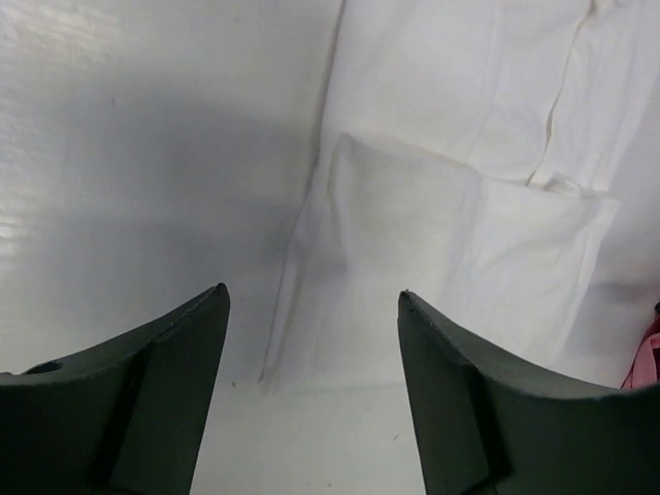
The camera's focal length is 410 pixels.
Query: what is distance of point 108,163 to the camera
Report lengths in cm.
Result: 15.7 cm.
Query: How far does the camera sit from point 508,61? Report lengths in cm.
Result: 23.4 cm.
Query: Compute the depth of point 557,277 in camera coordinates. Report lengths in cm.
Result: 31.5 cm.
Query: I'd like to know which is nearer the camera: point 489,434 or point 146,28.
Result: Point 489,434.
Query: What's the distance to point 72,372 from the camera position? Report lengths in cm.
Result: 7.1 cm.
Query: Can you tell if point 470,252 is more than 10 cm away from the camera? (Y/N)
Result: Y.
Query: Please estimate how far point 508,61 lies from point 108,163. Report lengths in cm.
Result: 22.0 cm.
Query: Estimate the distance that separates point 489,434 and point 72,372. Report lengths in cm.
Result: 7.2 cm.
